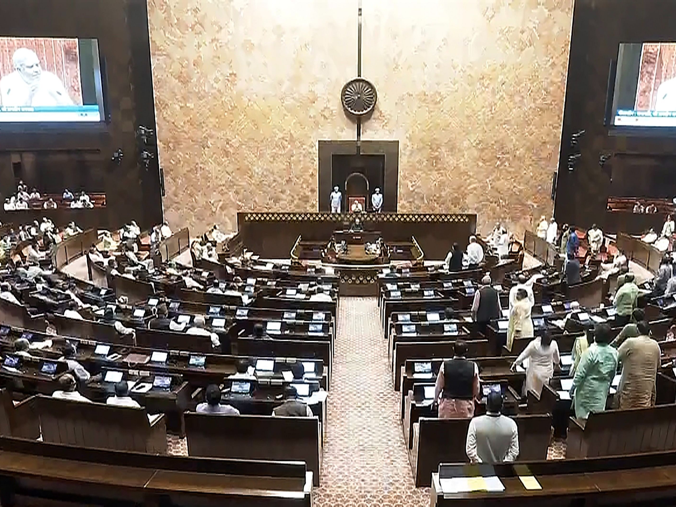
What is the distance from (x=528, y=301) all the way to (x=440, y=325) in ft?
5.72

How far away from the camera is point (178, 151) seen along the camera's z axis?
2136 cm

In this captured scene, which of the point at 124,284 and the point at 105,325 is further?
the point at 124,284

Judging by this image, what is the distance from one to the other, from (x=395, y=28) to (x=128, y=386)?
17356 mm

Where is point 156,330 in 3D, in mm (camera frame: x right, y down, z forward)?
(-2864, 1224, 8685)

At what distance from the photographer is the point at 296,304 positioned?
10730mm

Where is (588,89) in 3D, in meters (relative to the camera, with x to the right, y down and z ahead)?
(9.31, -6.11, 19.38)

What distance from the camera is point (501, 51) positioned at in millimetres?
19911

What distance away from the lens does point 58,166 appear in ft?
75.7

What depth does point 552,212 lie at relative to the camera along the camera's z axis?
69.2ft

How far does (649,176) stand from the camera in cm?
2195

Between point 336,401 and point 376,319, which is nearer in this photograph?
point 336,401

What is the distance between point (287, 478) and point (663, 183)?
2329 cm

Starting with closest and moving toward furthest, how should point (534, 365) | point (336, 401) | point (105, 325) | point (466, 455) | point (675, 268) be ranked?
point (466, 455) → point (534, 365) → point (336, 401) → point (105, 325) → point (675, 268)

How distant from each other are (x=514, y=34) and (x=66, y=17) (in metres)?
16.0

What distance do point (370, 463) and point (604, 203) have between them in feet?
57.7

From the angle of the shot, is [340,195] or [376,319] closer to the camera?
[376,319]

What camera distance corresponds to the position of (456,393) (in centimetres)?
536

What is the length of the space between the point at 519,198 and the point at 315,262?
9.30 meters

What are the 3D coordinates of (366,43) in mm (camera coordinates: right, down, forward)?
(1073, -7928, 20161)

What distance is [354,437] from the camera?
6793 mm

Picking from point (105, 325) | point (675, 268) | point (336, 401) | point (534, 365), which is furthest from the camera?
point (675, 268)

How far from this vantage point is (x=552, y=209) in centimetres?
2108
